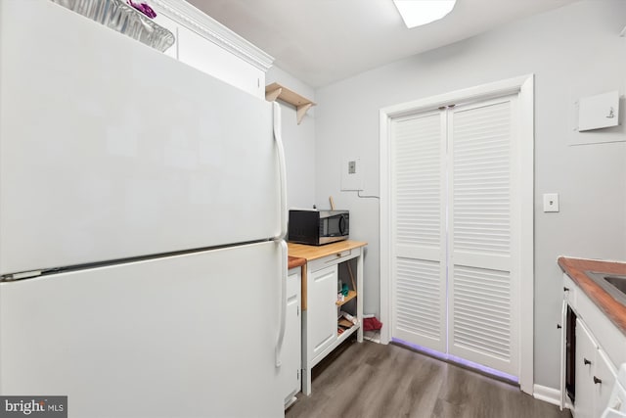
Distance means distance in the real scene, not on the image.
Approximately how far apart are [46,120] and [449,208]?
2207mm

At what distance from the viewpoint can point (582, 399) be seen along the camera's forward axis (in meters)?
1.16

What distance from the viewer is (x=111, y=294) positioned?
0.59 meters

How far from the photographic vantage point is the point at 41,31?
0.50m

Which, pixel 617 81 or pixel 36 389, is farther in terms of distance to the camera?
pixel 617 81

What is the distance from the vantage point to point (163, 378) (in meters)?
0.69

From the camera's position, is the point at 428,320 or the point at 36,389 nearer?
the point at 36,389

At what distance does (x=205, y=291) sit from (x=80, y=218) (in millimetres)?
374

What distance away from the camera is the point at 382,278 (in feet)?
7.49

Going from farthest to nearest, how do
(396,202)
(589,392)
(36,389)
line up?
(396,202)
(589,392)
(36,389)

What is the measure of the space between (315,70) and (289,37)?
516mm

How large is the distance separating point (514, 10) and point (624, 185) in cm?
123

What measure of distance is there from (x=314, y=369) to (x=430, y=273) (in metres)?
1.18

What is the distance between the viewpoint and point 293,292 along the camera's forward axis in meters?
1.54

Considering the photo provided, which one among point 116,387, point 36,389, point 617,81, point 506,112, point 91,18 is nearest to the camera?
point 36,389

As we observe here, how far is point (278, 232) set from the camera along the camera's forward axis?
1.04 m

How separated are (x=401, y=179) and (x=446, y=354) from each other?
1457 mm

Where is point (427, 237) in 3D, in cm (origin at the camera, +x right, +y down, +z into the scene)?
(95, 23, 213)

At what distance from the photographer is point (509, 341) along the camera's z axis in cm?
179

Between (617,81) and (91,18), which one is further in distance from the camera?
(617,81)

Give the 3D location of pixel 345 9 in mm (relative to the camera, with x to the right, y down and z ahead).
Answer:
(203, -1234, 1591)

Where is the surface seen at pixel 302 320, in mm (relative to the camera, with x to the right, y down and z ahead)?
(-67, 729, 1683)

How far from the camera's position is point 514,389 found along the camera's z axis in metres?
1.70
